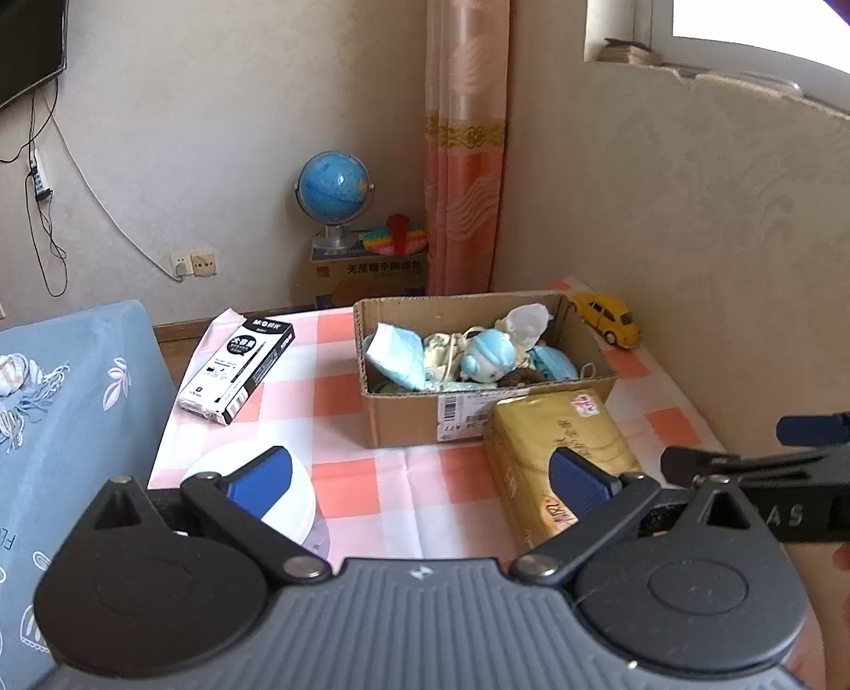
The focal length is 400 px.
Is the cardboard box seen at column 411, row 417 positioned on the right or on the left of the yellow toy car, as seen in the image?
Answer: left
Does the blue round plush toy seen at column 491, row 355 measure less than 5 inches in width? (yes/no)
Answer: Yes.
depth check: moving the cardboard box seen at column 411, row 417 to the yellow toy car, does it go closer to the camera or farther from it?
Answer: farther
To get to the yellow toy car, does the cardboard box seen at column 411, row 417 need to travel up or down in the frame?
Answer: up
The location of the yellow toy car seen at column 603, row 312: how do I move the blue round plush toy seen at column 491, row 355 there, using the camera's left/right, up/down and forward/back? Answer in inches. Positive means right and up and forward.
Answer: [6.8, 2.2, 4.9]
